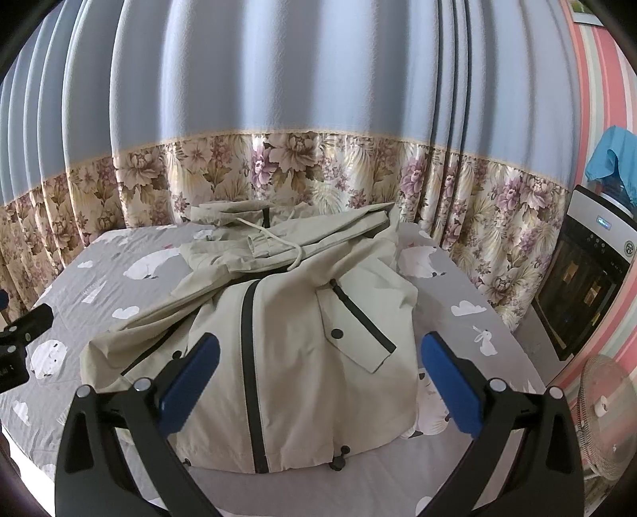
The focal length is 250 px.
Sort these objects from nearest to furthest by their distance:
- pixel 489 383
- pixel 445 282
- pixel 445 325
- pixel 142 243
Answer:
1. pixel 489 383
2. pixel 445 325
3. pixel 445 282
4. pixel 142 243

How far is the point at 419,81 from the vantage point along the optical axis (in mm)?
506

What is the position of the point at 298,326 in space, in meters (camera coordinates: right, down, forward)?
(-0.024, 0.076, 0.277)

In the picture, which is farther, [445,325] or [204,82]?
[204,82]

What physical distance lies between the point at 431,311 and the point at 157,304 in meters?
0.418

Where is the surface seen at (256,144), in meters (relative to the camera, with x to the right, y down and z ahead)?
(-0.171, -0.318, 0.597)

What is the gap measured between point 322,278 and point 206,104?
0.566 metres

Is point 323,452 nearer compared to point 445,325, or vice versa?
point 323,452

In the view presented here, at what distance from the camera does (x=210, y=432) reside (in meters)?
0.180

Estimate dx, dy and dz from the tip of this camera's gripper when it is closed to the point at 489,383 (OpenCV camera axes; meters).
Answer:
(0.058, 0.006, -0.067)

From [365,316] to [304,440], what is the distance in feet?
0.558

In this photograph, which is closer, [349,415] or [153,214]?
[349,415]

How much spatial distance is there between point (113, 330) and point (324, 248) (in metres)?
0.351

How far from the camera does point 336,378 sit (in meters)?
0.253

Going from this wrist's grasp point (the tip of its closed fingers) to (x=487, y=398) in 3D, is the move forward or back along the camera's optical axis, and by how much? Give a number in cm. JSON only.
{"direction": "back", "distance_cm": 7.1}

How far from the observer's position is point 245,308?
10.20 inches

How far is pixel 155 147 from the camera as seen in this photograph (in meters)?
0.574

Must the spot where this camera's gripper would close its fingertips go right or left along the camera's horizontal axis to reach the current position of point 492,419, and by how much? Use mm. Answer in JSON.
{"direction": "right", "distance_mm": 50}

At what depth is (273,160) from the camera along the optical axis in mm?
618

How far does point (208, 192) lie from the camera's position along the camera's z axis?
2.114 ft

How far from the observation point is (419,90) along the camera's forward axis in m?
0.519

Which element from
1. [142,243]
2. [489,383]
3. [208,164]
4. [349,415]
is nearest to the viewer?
[489,383]

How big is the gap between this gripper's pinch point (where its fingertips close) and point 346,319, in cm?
19.8

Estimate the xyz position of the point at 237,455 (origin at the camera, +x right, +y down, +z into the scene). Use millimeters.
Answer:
(-78, 186, 170)

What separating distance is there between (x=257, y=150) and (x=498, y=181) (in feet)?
2.540

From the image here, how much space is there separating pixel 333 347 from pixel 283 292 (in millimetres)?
92

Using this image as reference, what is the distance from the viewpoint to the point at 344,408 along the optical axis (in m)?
0.234
